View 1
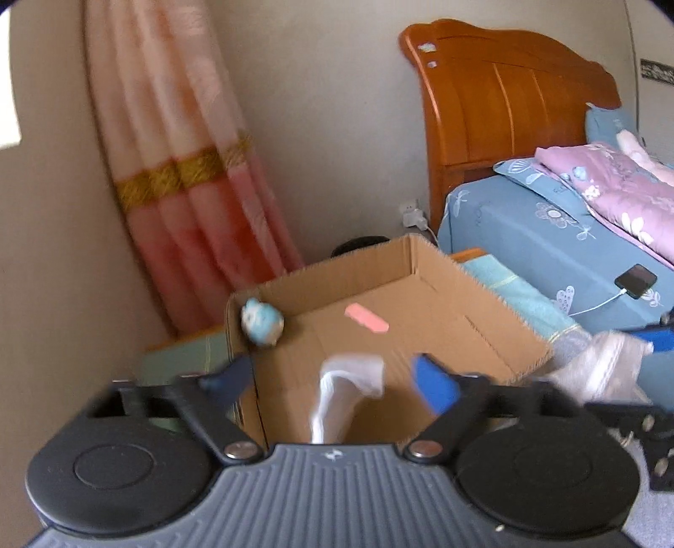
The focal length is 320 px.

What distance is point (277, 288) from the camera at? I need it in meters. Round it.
0.38
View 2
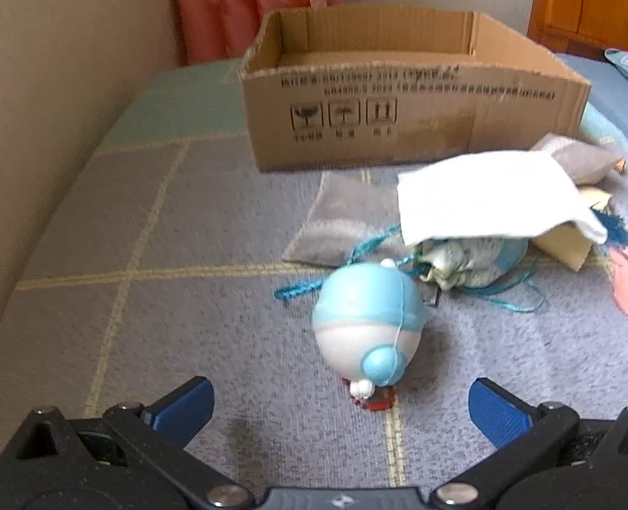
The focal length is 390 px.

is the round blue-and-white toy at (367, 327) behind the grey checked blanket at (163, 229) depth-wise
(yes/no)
no
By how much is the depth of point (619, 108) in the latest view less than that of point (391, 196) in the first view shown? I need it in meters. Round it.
0.54
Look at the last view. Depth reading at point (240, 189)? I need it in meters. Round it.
0.27
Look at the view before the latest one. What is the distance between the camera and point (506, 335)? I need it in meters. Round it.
0.27
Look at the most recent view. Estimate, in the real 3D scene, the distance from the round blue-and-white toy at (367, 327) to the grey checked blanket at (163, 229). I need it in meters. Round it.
0.17
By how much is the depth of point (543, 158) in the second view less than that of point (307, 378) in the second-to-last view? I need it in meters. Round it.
0.10
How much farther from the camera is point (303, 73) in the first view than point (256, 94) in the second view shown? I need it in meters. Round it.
0.62
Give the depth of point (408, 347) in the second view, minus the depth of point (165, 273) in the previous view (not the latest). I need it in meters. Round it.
-0.45
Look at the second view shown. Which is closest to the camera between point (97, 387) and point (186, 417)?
point (186, 417)
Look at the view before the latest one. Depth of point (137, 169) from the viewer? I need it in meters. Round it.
0.50
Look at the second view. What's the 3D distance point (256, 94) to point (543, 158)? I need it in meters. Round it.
0.19
